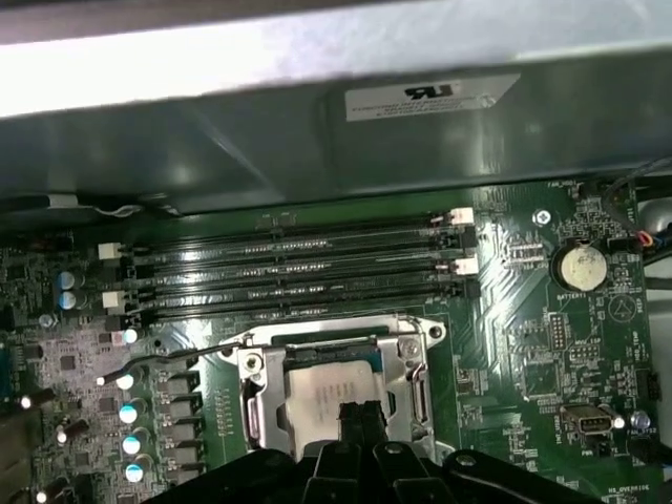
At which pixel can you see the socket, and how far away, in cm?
(412, 392), 18.3 cm

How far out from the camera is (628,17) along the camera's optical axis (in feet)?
0.125

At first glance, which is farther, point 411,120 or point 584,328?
point 584,328

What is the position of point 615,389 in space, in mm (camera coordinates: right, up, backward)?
(127, -59, -186)

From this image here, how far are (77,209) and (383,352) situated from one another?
138mm

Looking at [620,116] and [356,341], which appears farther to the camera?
[356,341]

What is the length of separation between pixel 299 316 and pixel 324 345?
0.057 feet

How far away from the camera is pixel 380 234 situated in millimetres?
186

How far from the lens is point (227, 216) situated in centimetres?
18.9

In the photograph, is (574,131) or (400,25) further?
(574,131)

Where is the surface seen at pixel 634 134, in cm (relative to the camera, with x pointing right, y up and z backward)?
(9.0, 3.7, -12.4)

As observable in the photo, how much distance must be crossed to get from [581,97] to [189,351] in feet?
0.574

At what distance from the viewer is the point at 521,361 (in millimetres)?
187

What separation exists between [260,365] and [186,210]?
0.077 meters

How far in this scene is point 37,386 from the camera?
0.192 meters

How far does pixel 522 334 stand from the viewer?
187 millimetres

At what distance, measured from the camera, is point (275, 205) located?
7.45 inches

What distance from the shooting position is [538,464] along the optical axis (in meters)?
0.187
